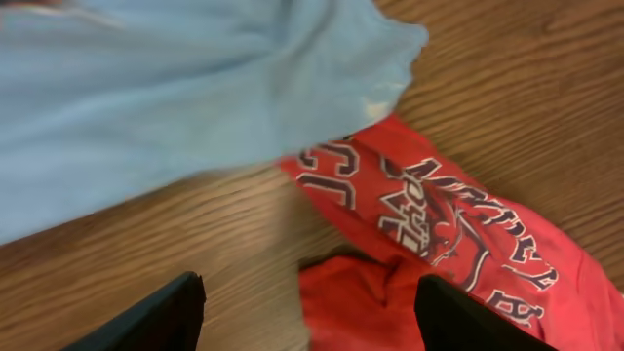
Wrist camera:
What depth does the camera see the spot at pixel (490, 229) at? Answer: approximately 25.5 centimeters
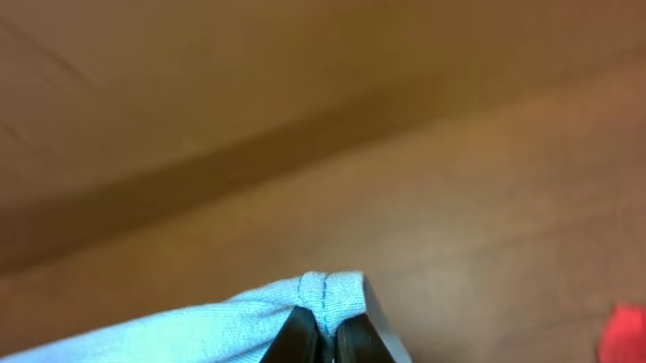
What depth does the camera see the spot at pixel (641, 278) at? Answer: approximately 35.3 centimeters
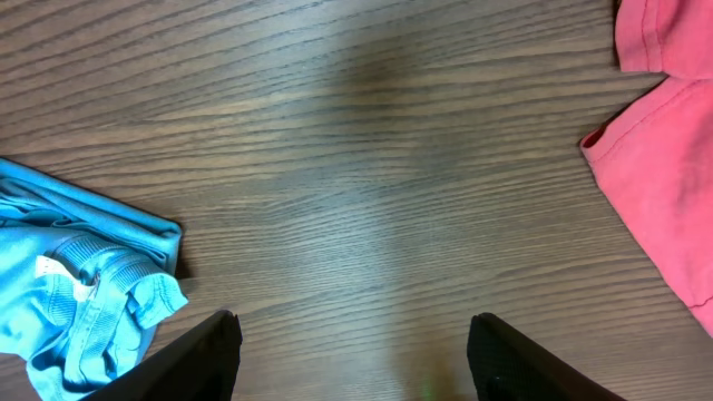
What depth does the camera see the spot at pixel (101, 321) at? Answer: approximately 26.2 centimeters
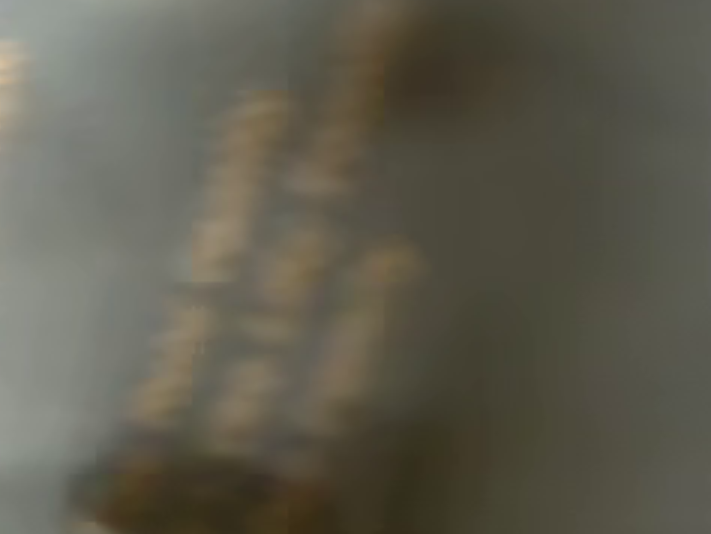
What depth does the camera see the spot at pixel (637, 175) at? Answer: approximately 9.9 centimeters
